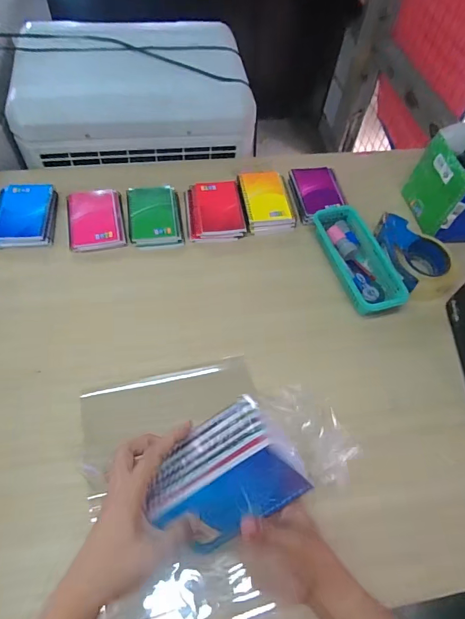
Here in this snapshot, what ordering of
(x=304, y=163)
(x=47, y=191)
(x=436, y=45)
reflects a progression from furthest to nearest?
(x=436, y=45) → (x=304, y=163) → (x=47, y=191)

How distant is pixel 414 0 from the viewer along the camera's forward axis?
160.0cm

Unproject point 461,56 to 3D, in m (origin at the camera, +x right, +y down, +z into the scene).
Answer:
(0.789, -0.872, 1.404)

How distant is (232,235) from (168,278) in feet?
0.491

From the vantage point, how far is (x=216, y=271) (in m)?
0.801

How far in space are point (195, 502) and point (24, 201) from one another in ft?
2.192

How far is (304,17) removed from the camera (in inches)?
85.40

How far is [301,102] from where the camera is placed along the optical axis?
2509 millimetres

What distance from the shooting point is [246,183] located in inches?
32.91

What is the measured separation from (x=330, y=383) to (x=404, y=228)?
0.323 m

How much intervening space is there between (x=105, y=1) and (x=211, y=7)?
0.518 m

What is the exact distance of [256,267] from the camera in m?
0.818

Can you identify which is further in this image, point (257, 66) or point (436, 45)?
point (257, 66)

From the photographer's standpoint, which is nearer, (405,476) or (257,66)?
(405,476)

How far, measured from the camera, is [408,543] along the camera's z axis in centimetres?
66.8

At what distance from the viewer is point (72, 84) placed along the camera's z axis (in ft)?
2.698

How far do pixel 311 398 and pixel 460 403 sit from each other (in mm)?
256

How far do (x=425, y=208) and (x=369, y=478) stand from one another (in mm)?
541

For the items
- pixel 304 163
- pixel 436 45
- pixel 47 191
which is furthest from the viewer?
pixel 436 45

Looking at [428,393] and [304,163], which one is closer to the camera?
[428,393]

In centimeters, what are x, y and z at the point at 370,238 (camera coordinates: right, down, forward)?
(26.2, -13.5, 77.5)

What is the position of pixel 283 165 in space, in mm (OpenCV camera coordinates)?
(120, -339, 961)

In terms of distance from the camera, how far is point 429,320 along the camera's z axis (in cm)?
71.1
